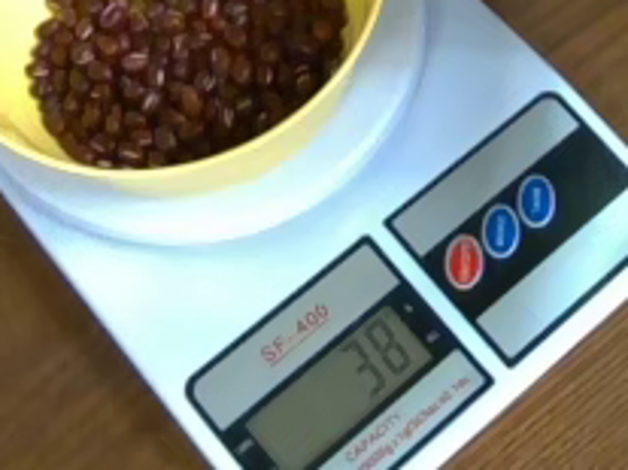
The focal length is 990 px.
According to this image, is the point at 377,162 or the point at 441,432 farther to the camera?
the point at 377,162

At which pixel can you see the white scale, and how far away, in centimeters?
[483, 95], 29.9 centimeters

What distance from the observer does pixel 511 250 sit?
0.938 feet

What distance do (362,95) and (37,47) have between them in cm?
9.6

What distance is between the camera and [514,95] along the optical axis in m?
0.299

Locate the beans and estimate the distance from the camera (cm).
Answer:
[186, 28], 28.6 cm

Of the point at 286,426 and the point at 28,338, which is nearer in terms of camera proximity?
the point at 286,426

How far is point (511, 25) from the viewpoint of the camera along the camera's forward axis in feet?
1.090

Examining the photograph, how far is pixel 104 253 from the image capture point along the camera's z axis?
0.294m

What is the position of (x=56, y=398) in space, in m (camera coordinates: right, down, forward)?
(-0.076, 0.049, 0.305)

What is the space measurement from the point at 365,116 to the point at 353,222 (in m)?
0.031

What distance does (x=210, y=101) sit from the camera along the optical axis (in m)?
0.277

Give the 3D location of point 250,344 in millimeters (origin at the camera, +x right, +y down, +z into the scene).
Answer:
(-17, 30, 281)

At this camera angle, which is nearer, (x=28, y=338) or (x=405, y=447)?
(x=405, y=447)

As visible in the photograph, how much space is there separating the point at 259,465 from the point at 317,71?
111 mm

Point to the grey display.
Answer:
[350,374]

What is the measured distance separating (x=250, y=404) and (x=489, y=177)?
3.77 inches

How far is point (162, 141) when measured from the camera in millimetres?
277

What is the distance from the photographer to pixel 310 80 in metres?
0.279

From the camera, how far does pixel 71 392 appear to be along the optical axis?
30.4 cm
